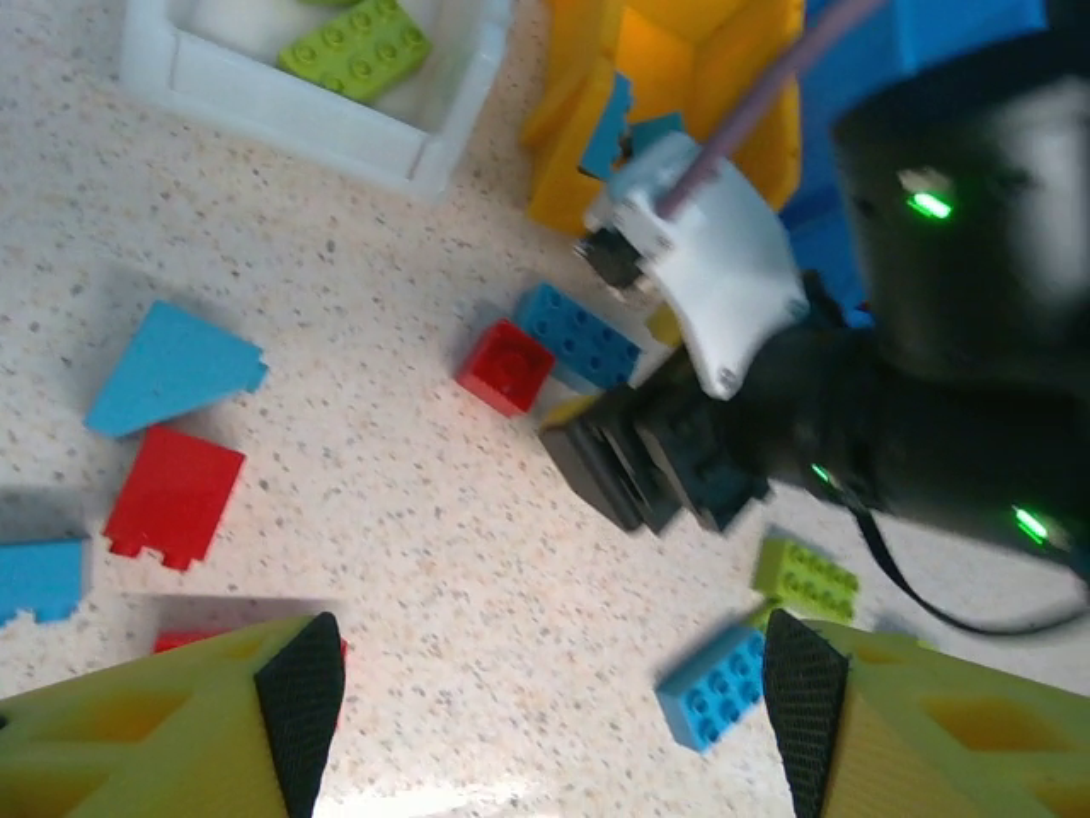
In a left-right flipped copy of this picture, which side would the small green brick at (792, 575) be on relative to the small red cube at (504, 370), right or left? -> Left
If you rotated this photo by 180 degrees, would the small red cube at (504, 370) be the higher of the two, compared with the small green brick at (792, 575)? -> No
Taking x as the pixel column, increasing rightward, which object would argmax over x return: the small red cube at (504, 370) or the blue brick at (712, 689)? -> The blue brick
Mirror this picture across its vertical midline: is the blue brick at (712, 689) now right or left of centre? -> Left
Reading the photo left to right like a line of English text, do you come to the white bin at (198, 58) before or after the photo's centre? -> Before
